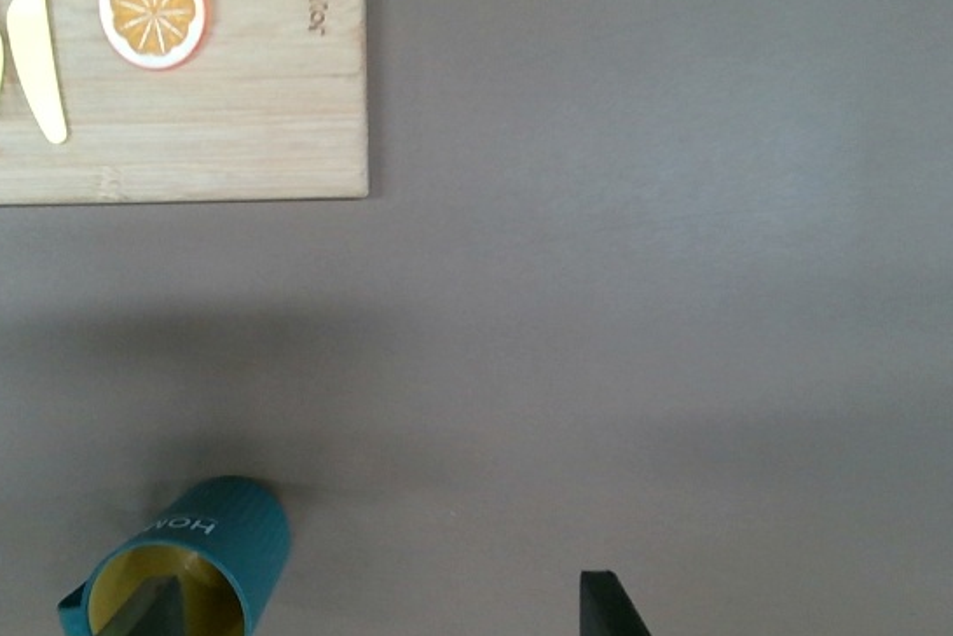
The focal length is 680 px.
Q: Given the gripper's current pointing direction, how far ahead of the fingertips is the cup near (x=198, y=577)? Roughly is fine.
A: 8 in
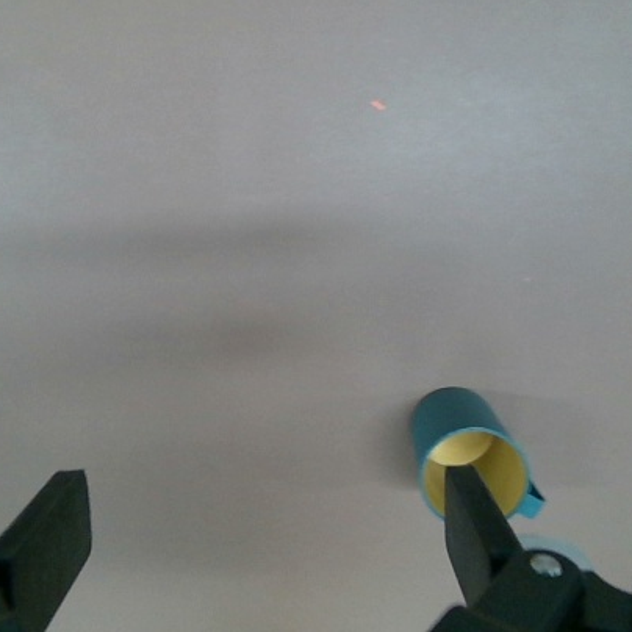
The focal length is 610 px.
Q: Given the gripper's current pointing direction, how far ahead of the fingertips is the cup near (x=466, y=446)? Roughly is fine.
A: 14 in
